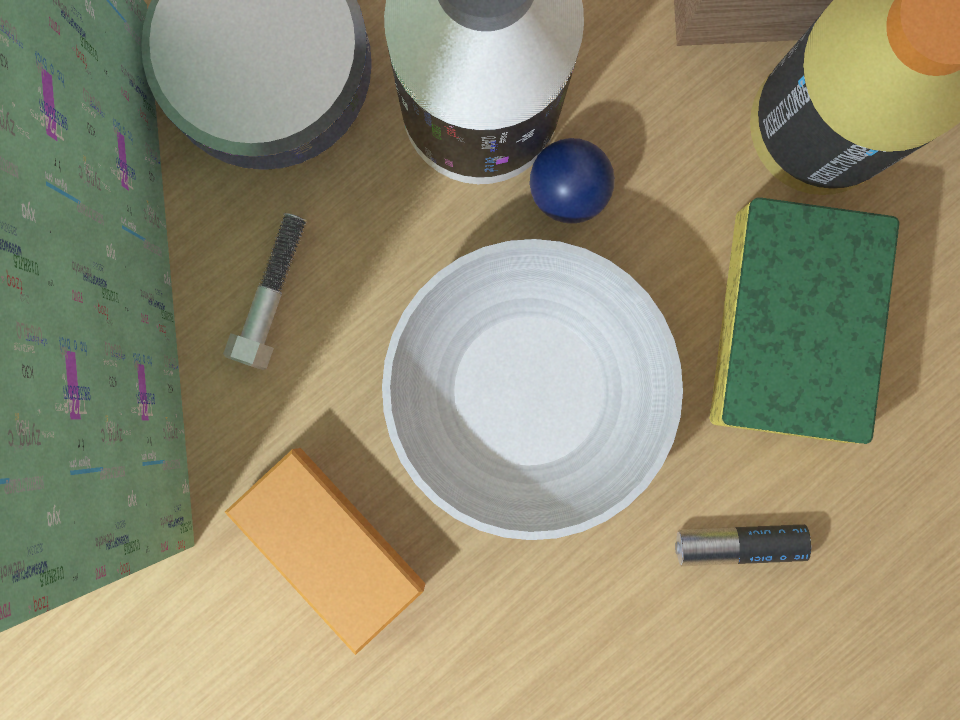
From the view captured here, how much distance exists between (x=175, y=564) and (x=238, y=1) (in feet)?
0.72

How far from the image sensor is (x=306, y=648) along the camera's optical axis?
0.52m

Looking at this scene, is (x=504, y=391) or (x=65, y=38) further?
(x=504, y=391)

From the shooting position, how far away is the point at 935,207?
0.53 meters

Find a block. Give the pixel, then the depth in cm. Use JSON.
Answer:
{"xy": [326, 549], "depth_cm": 49.3}

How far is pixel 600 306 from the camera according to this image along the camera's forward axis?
51.0 centimetres

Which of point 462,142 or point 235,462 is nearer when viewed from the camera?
point 462,142

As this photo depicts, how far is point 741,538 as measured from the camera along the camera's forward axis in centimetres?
50.8

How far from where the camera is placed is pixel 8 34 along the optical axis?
0.35 meters

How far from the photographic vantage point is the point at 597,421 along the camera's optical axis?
51.9 centimetres

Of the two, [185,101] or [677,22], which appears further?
[677,22]

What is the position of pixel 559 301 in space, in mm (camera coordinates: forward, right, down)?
(516, 31, -23)

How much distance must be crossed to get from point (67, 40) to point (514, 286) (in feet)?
0.62

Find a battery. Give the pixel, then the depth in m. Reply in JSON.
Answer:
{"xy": [743, 545], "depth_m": 0.507}

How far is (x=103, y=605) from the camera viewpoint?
0.52 m

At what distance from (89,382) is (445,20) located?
0.15 meters

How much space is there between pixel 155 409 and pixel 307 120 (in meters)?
0.12

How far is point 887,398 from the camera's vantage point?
525mm

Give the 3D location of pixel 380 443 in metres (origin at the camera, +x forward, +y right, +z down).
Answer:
(0.522, -0.039, 0.033)
